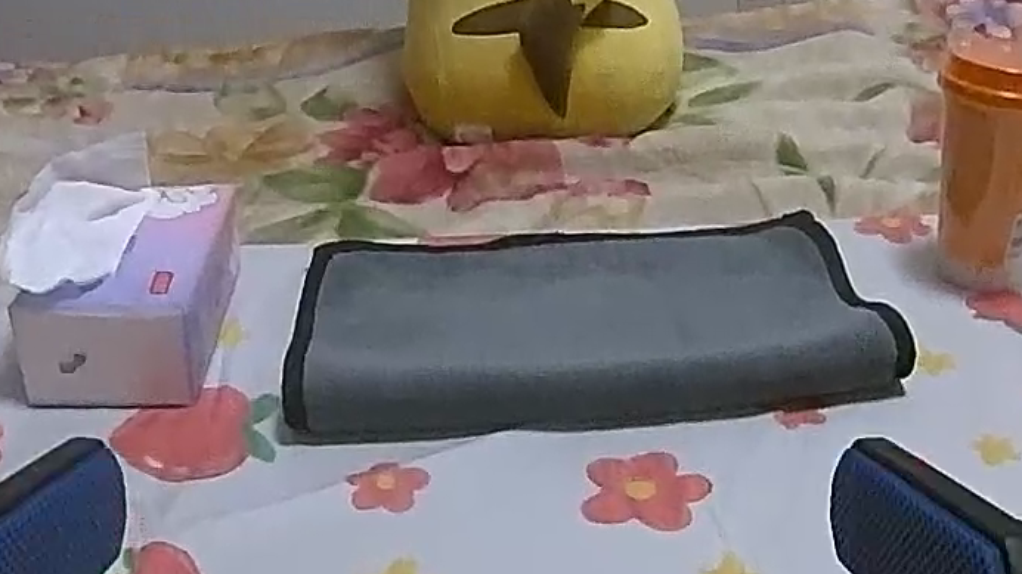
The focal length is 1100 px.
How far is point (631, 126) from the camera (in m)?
0.91
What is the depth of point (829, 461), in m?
0.46
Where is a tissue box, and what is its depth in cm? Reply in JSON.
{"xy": [130, 297], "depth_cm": 50.3}
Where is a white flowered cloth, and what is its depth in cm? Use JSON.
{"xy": [477, 562], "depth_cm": 41.1}
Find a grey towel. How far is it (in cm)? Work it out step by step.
Position in the image: (595, 334)
Edges: (287, 347), (894, 308)
Apparent span = √((894 − 287)² + (347 − 308)²) = 608 px
True span ≈ 30.5 cm
Depth = focal length × true span / apparent span = 1100 × 30.5 / 608 = 55.2 cm
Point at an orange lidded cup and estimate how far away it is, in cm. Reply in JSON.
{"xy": [1002, 157], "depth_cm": 57.2}
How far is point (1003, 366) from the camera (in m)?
0.53
